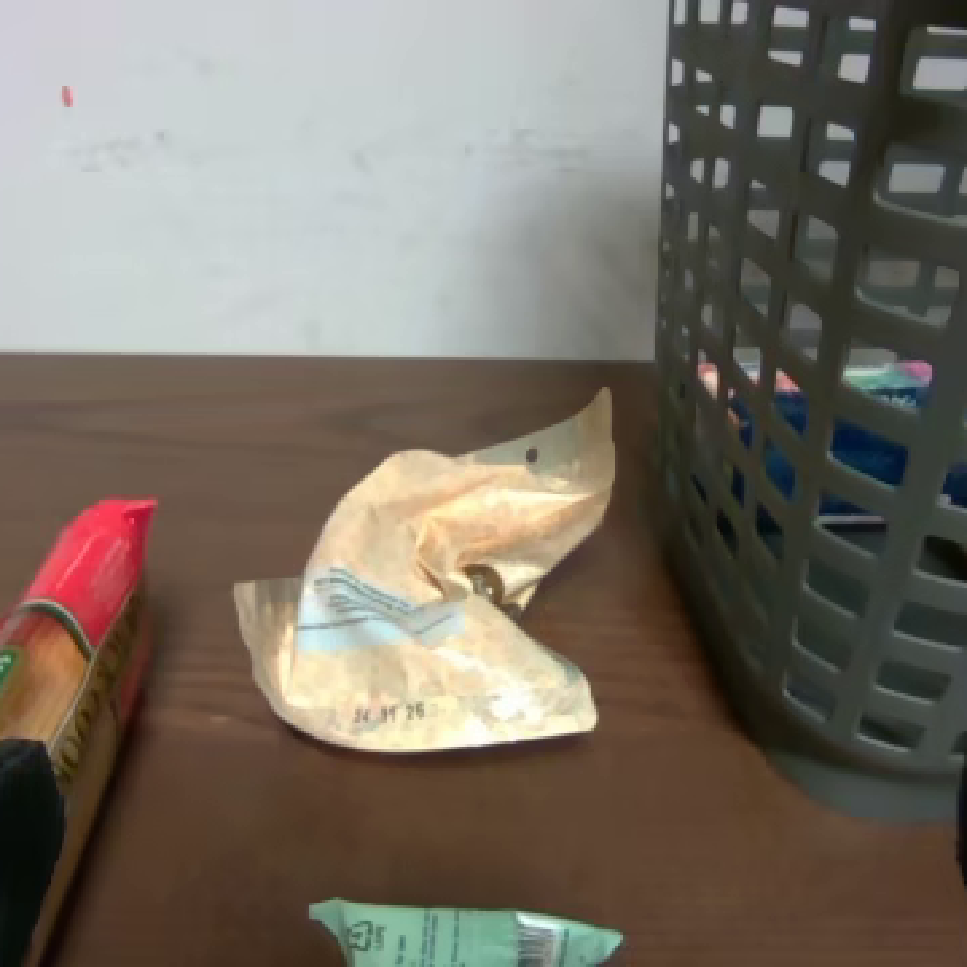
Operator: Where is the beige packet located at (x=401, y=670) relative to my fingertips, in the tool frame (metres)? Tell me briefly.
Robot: Go 0.02m to the left, 0.12m down and 0.17m forward.
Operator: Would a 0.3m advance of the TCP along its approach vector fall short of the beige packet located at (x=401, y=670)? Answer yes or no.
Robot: No.
